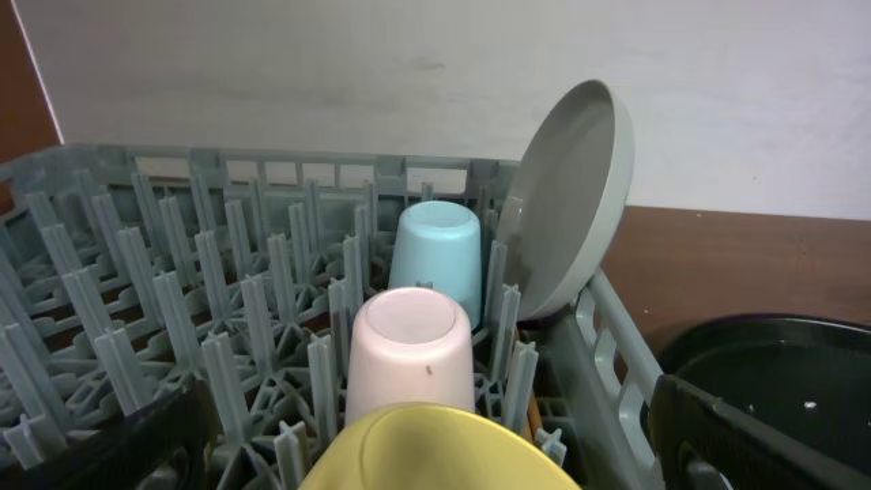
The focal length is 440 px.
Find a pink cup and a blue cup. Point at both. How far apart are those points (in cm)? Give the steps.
Pink cup: at (410, 366), depth ≈ 19.5 cm
Blue cup: at (437, 249), depth ≈ 29.4 cm
Offset in the image plane ≈ 5.2 cm
Depth offset = 29.4 − 19.5 = 9.9 cm
Total distance = √(offset in the image plane² + depth offset²) = √(5.2² + 9.9²) = 11.2 cm
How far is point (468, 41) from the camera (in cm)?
53.3
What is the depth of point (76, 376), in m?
0.300
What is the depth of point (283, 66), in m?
0.557
